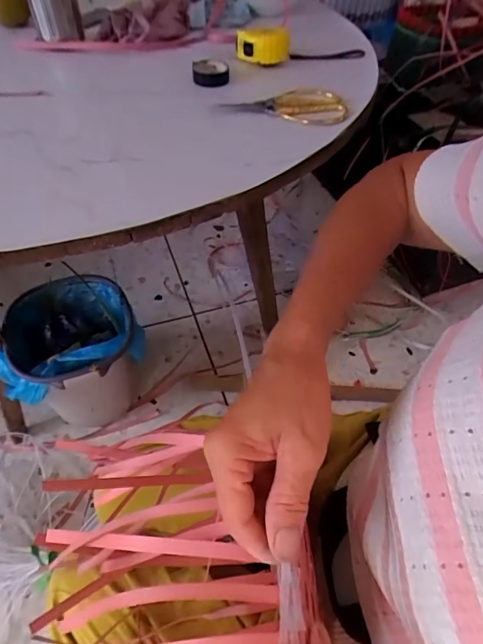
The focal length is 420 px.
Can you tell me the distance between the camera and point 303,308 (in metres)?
0.29

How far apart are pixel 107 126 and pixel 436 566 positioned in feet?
2.04

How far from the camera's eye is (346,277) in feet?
1.09

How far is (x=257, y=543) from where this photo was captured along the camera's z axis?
0.23 meters

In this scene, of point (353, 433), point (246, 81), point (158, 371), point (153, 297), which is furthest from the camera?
point (153, 297)

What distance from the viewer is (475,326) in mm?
269

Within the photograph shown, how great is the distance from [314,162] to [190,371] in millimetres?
645

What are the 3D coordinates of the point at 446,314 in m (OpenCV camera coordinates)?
(0.577, -0.022, 1.168)

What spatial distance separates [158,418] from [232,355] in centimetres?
24.3

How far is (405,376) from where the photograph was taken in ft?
3.32

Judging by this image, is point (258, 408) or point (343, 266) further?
point (343, 266)

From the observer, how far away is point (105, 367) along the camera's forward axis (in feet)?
2.40

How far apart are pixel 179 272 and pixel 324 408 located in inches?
41.57

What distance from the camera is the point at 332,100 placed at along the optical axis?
1.855ft

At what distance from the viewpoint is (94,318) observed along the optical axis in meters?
0.87

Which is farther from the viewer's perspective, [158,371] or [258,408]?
[158,371]

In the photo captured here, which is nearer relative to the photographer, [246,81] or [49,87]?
[246,81]

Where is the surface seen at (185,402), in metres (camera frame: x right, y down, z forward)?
(-0.130, 0.185, 0.958)

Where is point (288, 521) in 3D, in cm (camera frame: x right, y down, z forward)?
(2.6, 10.9, 22.6)

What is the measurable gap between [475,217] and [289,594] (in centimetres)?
28.4

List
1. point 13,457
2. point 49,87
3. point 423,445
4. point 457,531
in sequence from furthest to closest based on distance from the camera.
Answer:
point 13,457
point 49,87
point 423,445
point 457,531

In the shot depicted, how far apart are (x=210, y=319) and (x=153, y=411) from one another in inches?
11.98

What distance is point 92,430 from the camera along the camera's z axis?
2.991ft
